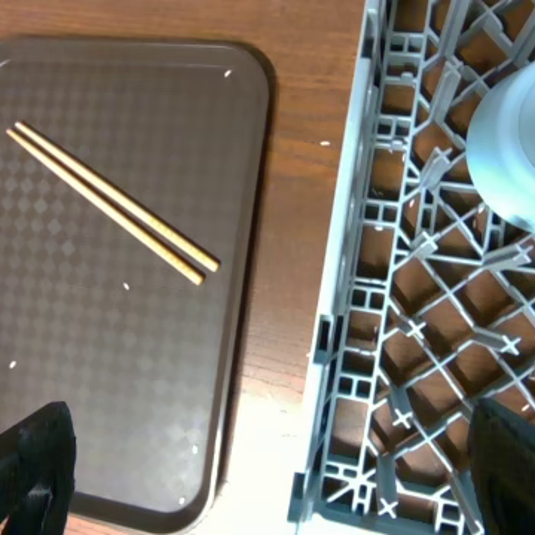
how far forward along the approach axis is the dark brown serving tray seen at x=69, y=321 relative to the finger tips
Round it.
About 29 cm along the axis.

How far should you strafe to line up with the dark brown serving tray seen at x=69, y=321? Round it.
18 cm left, approximately.

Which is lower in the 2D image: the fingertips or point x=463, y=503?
In the 2D image, point x=463, y=503 appears lower than the fingertips.

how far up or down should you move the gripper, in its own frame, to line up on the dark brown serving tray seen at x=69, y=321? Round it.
The gripper should go 15 cm down.

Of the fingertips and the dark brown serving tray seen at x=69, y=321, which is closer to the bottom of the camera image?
The fingertips are closer to the bottom edge than the dark brown serving tray seen at x=69, y=321.

